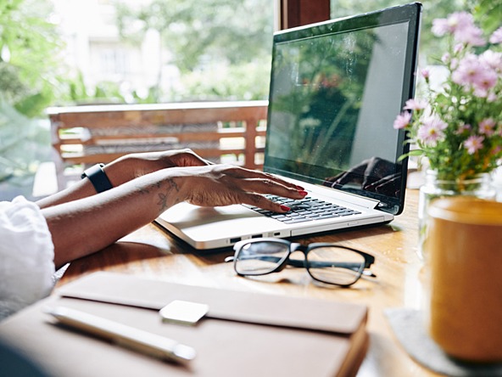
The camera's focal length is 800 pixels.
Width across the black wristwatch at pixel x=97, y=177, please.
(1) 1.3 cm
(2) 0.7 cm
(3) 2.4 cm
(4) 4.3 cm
3
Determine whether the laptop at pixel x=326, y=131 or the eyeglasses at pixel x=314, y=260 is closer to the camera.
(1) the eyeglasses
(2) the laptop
1
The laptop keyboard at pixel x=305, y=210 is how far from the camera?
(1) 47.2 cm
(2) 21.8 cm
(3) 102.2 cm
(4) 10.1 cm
3
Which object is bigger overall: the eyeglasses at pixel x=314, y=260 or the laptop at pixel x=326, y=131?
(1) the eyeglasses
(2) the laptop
2
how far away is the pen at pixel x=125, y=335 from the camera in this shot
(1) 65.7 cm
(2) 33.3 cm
1
